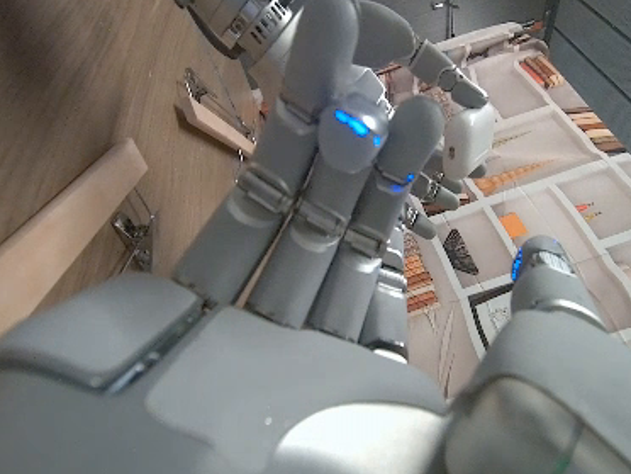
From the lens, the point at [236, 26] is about 10.4 inches away.
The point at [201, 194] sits 19.3 inches from the camera.
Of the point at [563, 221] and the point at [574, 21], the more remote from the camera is the point at [574, 21].
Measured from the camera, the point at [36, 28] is 11.1 inches away.
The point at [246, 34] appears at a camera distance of 10.5 inches.
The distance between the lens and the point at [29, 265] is 8.4 inches.
